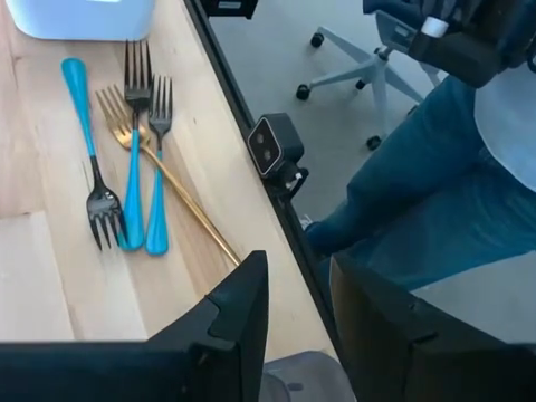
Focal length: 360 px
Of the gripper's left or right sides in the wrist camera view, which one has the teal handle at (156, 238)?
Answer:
Left
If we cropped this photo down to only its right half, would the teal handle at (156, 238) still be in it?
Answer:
No
